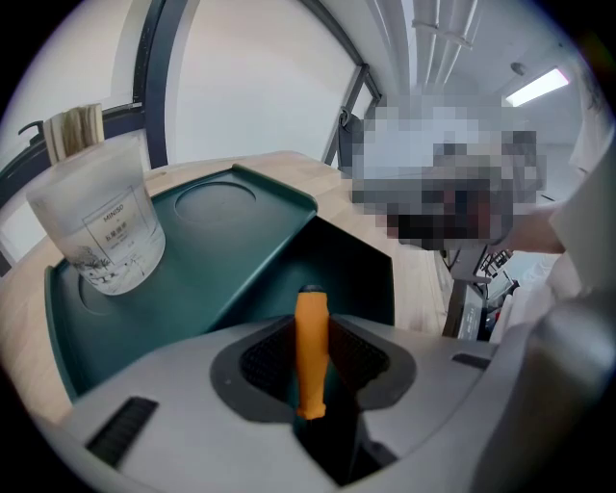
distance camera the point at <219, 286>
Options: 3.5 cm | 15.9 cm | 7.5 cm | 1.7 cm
7.5 cm

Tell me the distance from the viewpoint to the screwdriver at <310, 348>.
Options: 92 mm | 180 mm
92 mm

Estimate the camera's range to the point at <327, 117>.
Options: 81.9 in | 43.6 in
43.6 in

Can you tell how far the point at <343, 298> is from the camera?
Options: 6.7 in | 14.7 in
6.7 in

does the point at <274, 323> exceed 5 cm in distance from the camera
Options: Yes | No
Yes

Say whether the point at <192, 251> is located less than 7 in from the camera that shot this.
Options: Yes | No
Yes

